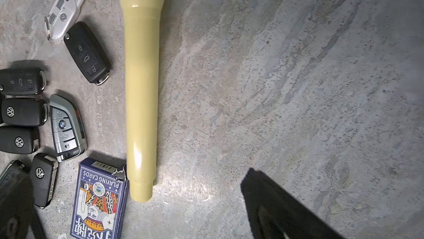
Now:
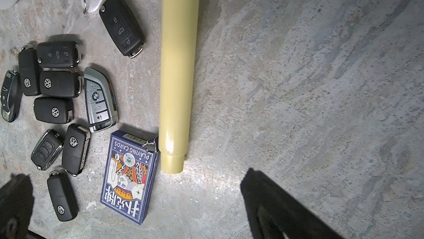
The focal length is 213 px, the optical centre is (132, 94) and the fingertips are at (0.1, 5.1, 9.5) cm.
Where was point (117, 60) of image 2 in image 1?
[84, 86]
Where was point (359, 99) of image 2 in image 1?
[305, 122]
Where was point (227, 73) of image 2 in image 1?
[191, 99]
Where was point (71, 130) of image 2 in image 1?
[37, 160]
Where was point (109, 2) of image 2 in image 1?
[74, 30]
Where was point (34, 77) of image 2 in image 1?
out of view
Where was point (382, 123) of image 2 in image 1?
[325, 143]
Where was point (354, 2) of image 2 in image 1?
[295, 35]
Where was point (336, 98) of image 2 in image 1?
[286, 121]
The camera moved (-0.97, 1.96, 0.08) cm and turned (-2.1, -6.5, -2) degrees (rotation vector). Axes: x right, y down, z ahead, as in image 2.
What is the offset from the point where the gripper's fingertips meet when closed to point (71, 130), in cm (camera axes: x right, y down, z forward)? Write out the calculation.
Same point in image 1: (37, 160)
Lens distortion: small, but non-square pixels can throw off triangulation
Depth ≈ 28.2 cm
Right of the camera ≈ -8.2 cm
Down from the camera ≈ 4.5 cm
From the fingertips = (right, down, depth) - fingertips = (-8.2, 4.5, 28.2) - (0.1, 5.1, 9.5) = (-8.3, -0.6, 18.7) cm
Would closing now pinch that exact spot? no
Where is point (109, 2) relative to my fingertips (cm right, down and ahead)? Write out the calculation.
Same point in image 1: (74, 30)
Lens distortion: small, but non-square pixels can throw off triangulation
Depth ≈ 24.4 cm
Right of the camera ≈ -2.6 cm
Down from the camera ≈ -9.8 cm
From the fingertips = (right, down, depth) - fingertips = (-2.6, -9.8, 24.4) - (0.1, 5.1, 9.5) = (-2.7, -14.9, 14.9) cm
Would closing now pinch that exact spot? no
